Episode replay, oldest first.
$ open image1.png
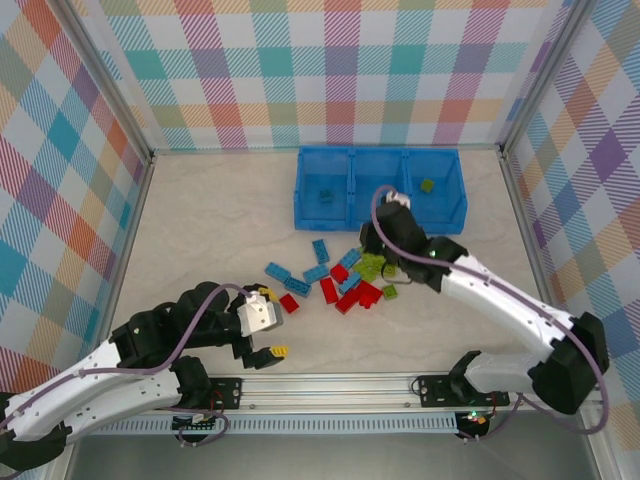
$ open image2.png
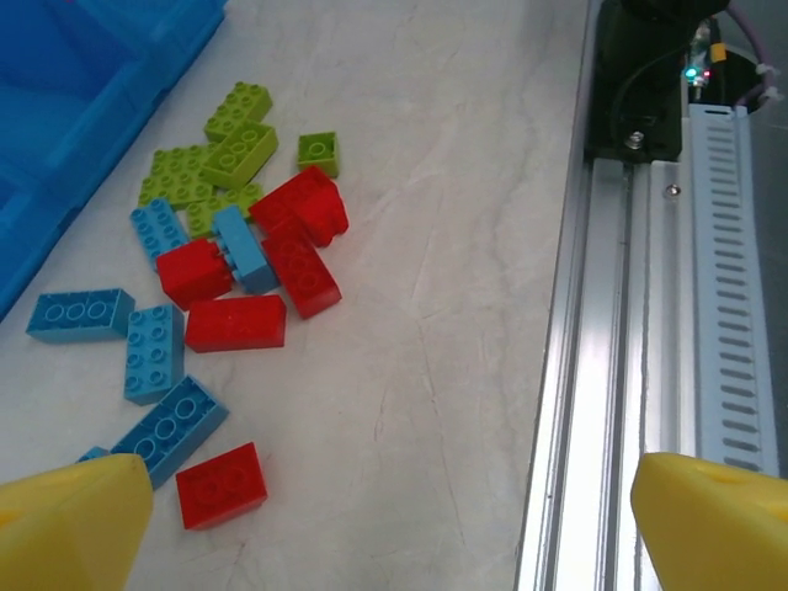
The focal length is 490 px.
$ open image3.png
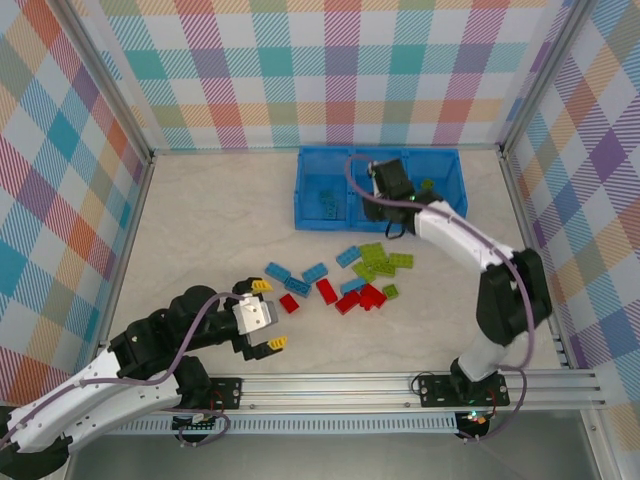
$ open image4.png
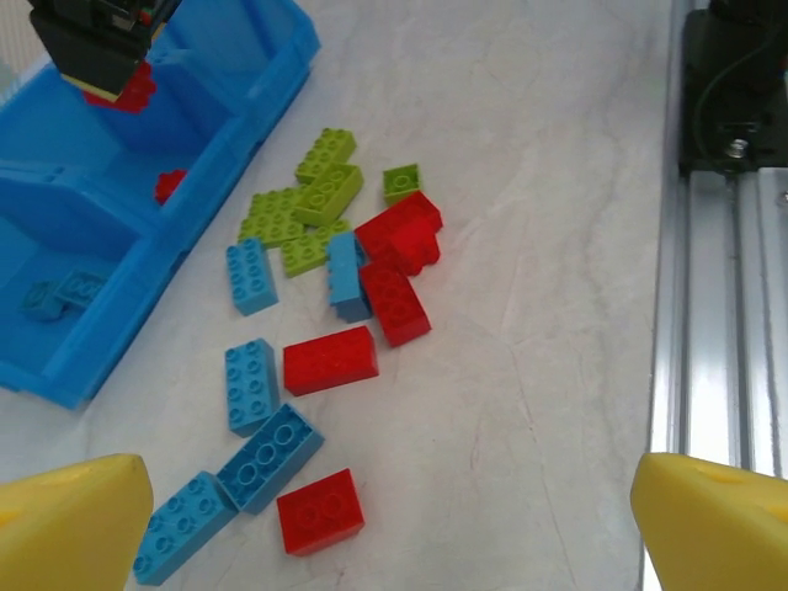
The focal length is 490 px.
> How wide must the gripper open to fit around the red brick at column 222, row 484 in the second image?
Approximately 3.5 cm.
